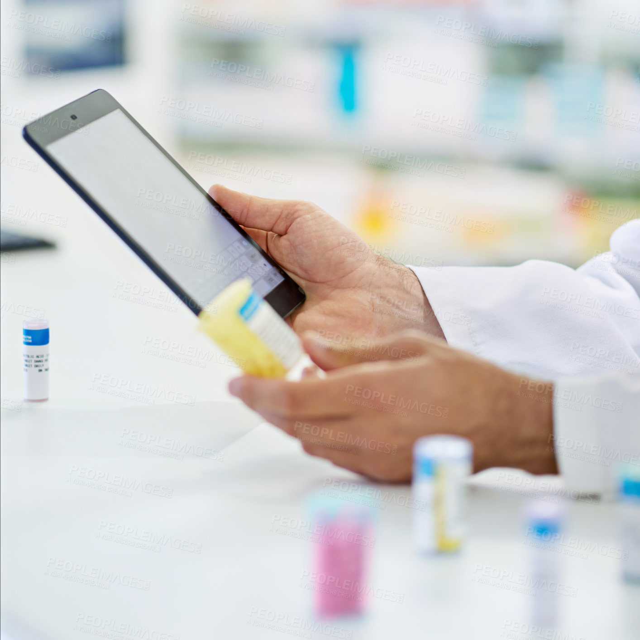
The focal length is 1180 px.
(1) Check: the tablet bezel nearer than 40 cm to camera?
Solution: Nope
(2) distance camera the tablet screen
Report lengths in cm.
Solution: 72.6 cm
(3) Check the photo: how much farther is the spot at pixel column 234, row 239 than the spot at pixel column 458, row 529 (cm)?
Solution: 22.4 cm
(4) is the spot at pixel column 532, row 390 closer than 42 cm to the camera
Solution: Nope
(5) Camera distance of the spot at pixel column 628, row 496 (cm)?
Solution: 53.4 cm
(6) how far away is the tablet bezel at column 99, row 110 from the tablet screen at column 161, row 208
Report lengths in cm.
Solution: 7.8 cm
